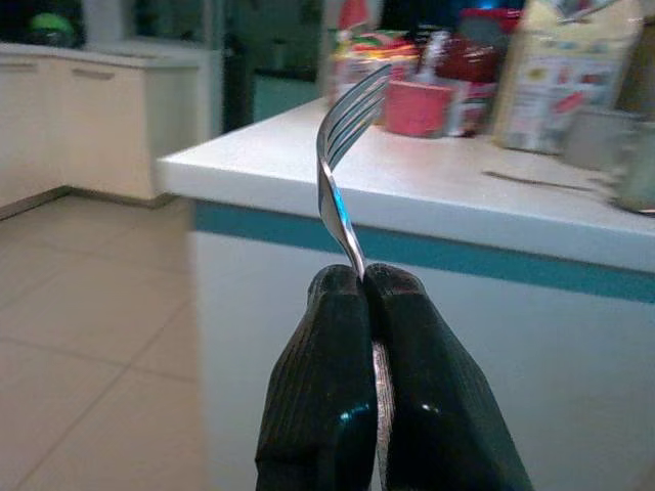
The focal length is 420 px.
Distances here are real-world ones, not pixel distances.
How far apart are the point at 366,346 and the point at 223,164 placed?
1.182 feet

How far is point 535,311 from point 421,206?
0.502ft

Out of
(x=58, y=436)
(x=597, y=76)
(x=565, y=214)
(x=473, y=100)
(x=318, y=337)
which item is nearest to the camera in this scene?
(x=318, y=337)

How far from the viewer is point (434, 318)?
0.073 m

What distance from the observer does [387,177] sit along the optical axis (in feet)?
1.375

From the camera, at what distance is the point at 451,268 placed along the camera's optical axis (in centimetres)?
38.5

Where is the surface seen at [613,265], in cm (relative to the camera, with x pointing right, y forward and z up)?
(24.1, 35.1, -1.8)

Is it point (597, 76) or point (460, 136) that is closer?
point (597, 76)

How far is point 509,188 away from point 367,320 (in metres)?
0.409

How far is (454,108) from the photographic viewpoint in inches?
28.24

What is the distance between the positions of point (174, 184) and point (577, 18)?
648 millimetres

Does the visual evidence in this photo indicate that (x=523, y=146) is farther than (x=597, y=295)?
Yes

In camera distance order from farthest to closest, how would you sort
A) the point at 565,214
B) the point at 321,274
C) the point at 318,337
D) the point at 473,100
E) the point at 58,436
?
the point at 58,436 → the point at 473,100 → the point at 565,214 → the point at 321,274 → the point at 318,337

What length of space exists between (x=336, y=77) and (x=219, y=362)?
0.512 m

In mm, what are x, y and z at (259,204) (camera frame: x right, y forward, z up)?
(-66, 384, 37)

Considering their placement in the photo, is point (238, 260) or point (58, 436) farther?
point (58, 436)

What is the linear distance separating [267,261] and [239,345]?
121 mm

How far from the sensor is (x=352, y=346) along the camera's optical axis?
6.4 cm

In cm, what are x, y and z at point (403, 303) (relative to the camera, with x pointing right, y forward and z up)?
(1.3, 7.6, -1.1)

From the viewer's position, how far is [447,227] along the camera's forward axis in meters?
0.363

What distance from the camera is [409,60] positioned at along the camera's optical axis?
734mm

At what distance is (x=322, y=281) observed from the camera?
0.087 meters

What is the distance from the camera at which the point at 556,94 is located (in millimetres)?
628
